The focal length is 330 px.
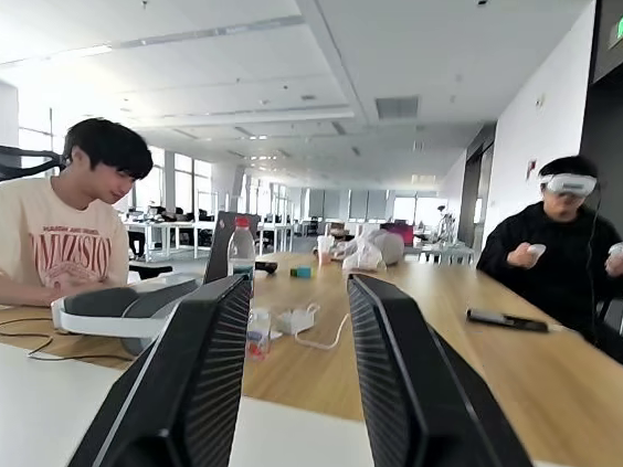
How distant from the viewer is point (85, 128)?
0.905m

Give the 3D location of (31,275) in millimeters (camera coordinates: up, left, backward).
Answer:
(-108, 722, -843)

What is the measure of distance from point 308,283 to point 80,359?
0.780 metres

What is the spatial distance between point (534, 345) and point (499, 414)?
0.762 meters

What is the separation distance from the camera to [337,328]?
69.4 cm

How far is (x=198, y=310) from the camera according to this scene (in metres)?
0.069

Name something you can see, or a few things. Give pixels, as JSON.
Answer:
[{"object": "wooden desk", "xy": [504, 363]}]

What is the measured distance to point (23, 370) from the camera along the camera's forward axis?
441 mm

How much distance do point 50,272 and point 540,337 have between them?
47.06 inches

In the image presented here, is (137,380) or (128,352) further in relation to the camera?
(128,352)

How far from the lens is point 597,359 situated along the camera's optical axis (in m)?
0.600

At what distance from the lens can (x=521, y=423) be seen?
0.387 meters

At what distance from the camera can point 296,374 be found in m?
0.480

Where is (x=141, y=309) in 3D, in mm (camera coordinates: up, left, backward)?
(-114, 253, -487)

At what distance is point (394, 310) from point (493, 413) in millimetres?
24

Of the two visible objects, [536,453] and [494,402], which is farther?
[536,453]

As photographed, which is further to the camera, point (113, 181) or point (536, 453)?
point (113, 181)

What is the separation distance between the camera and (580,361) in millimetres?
590
